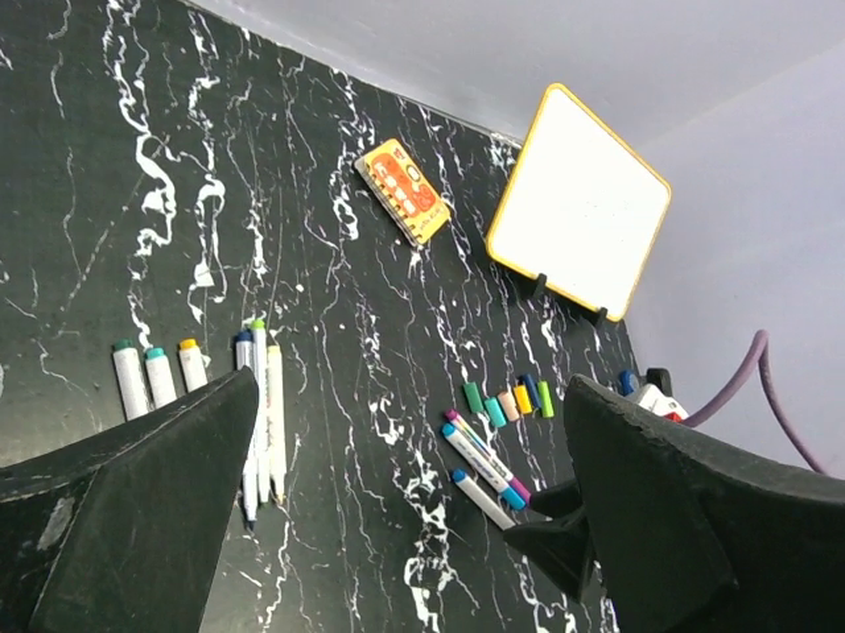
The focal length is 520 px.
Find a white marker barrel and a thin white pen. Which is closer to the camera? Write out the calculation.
White marker barrel: pixel (127, 363), depth ≈ 31.3 cm
Thin white pen: pixel (273, 352), depth ≈ 38.3 cm
Comparison: 31.3 < 38.3
Closer: white marker barrel
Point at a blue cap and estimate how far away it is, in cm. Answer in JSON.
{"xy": [508, 495], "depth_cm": 50.9}
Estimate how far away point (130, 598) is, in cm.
8.4
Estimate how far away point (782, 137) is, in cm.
72.9
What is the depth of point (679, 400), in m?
0.805
